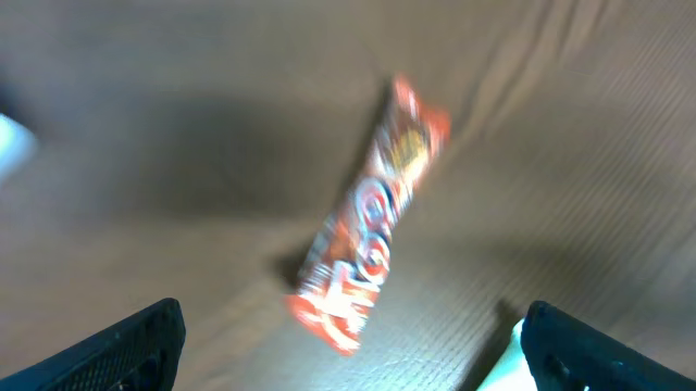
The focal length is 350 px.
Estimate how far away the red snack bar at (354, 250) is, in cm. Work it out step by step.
Real size: about 17.7 cm
Endpoints: (318, 335), (419, 99)
Size in pixels = sqrt((419 - 318)^2 + (335 - 99)^2) = 257 px
Distance = focal length * real size / size in pixels = 350 * 17.7 / 257 = 24.1 cm
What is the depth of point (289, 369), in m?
0.217
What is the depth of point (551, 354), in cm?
8.3
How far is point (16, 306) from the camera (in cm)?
20.7
